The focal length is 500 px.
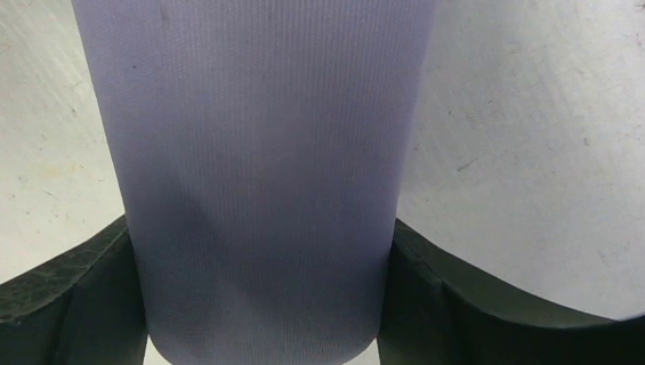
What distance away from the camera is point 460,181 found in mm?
153

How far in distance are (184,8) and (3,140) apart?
14.1cm

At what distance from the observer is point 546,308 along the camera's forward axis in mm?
79

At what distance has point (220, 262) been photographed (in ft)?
0.322

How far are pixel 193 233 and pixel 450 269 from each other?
1.97 inches

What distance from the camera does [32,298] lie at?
7.5 centimetres

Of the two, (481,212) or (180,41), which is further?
(481,212)

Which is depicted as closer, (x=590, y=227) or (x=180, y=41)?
(x=180, y=41)

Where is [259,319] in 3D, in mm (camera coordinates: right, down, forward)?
(-14, 30, 108)

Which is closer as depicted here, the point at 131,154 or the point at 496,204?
the point at 131,154

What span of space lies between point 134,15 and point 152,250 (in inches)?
1.95

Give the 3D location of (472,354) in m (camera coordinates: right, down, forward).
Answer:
(0.022, 0.025, 0.076)

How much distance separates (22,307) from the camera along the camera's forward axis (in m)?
0.071

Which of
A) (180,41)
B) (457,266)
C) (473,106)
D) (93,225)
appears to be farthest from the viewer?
(93,225)

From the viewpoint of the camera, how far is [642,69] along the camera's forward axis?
129 mm

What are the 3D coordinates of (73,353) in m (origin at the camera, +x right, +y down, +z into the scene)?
(-0.041, 0.028, 0.079)

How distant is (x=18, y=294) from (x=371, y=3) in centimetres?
7.3

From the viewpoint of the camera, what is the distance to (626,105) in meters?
0.135

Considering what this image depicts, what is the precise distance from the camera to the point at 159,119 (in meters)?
0.080

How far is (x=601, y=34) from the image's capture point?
126 millimetres

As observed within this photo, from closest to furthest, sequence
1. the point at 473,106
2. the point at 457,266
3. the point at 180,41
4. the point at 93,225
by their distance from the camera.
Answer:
the point at 180,41 → the point at 457,266 → the point at 473,106 → the point at 93,225

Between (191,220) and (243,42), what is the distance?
0.037 meters

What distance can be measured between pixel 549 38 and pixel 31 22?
0.491ft
